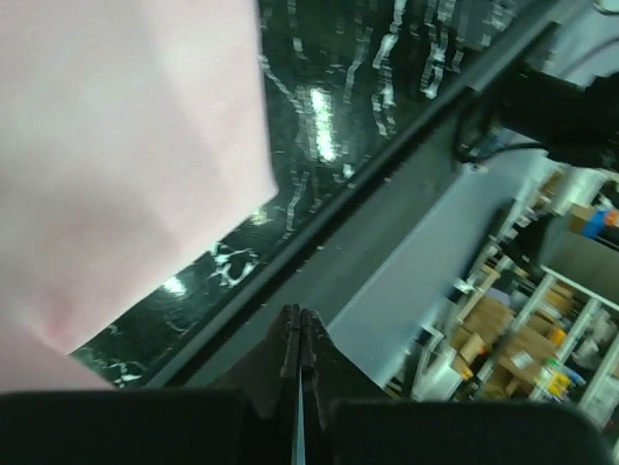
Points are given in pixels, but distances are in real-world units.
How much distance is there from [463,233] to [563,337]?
3642mm

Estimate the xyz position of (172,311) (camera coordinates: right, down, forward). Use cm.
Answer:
(-7.6, 4.4, 24.9)

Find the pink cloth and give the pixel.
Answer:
(98, 146)

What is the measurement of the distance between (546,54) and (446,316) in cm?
54.5

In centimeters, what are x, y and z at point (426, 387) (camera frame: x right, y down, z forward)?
(27.0, 35.8, 103.1)

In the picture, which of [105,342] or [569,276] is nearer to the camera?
[105,342]

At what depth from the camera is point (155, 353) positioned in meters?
0.255

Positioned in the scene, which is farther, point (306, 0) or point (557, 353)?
point (557, 353)

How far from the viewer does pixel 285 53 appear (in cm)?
21.9

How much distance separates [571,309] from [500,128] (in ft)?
13.262

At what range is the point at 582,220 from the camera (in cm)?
480.0

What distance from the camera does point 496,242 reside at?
90.5 cm

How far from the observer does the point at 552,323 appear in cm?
378.5

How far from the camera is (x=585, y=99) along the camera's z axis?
16.64 inches

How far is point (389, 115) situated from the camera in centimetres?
33.1

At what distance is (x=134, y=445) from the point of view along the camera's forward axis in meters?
0.031

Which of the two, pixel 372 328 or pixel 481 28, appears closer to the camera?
pixel 481 28

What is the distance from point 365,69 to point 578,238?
512.6 centimetres
